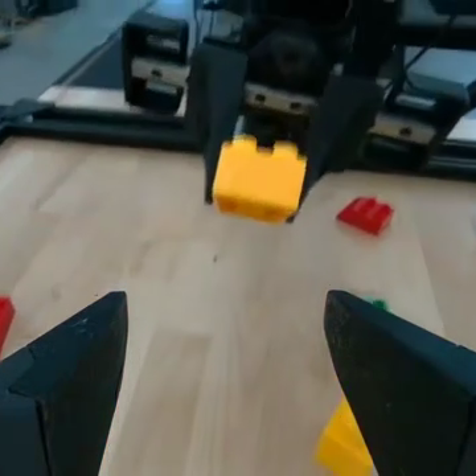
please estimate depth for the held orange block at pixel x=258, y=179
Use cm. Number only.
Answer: 17.4
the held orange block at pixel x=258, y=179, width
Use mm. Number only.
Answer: 35
